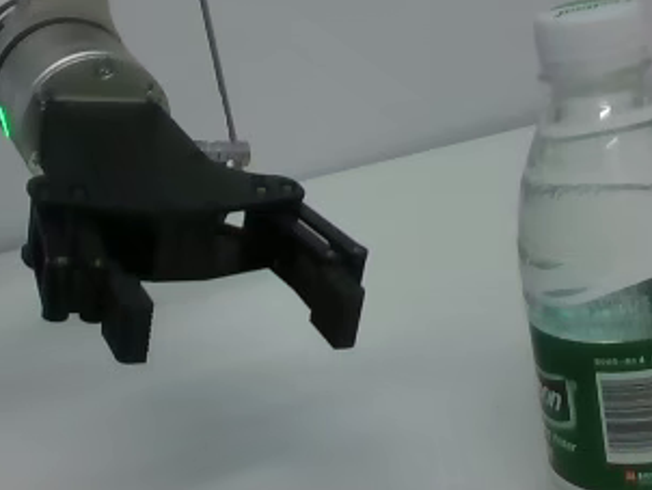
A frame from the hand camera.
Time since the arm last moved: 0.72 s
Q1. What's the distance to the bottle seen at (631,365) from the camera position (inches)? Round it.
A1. 16 inches from the camera.

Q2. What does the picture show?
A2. A black robotic gripper hovers over a white surface, with a clear plastic bottle with a green label standing at the right.

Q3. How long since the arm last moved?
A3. 0.72 s

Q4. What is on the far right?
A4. A clear plastic water bottle

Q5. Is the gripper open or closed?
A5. The gripper is open, with its fingers apart.

